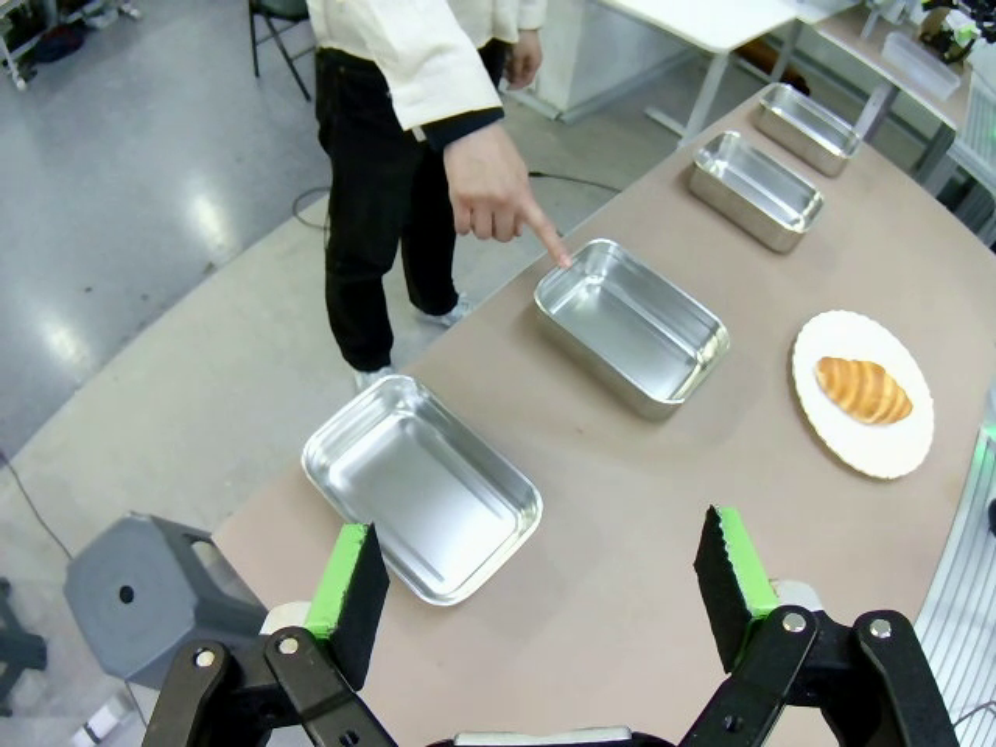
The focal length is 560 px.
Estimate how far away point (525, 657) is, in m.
0.437
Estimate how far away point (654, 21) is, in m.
1.022
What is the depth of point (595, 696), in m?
0.423
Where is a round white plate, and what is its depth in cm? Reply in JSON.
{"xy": [887, 452], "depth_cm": 53.7}
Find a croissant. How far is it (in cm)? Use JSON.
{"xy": [862, 388], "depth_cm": 54.4}
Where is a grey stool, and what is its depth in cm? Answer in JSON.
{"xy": [143, 595], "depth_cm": 81.3}
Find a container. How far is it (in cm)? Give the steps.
Location: (624, 322)
Edge pixels: (566, 269), (698, 383)
Size in pixels = √((698 - 566)² + (383 - 269)²) = 174 px
Real size ≈ 18.3 cm
Distance = focal length · real size / size in pixels = 560 · 18.3 / 174 = 58.9 cm
